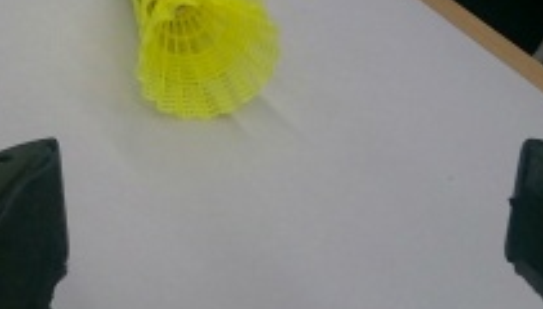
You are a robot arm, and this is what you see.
please estimate depth for the surface at (425, 60)
Answer:
38.5 centimeters
Give the depth of the surface at (310, 93) relative to the camera.
Answer:
30.6 centimeters
the depth at the surface at (209, 75)?
Answer:
26.2 centimeters
